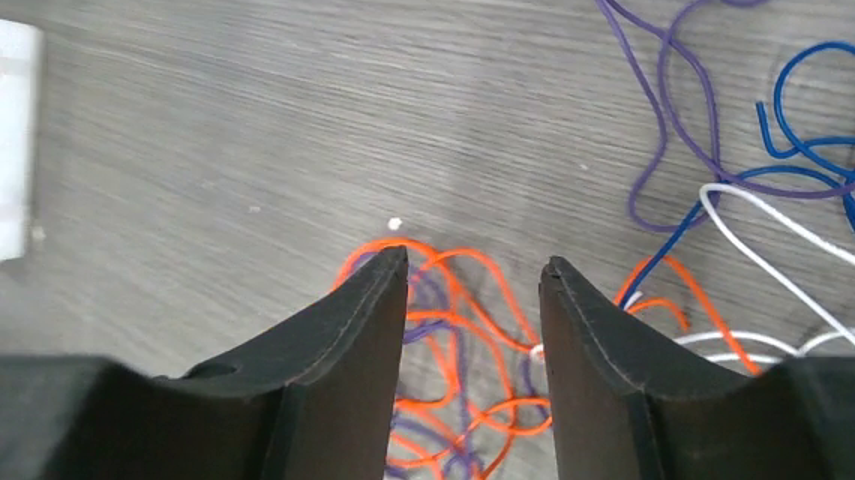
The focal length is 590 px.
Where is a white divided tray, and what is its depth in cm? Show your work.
Pixel: (21, 41)
Edges: (20, 24), (20, 255)
Size in the image = 255 - 24 = 231 px
Actual size ≈ 14.3 cm
Distance = focal length · actual size / size in the image = 590 · 14.3 / 231 = 36.5 cm
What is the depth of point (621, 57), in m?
0.19
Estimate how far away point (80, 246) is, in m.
0.34
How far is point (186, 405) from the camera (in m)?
0.04
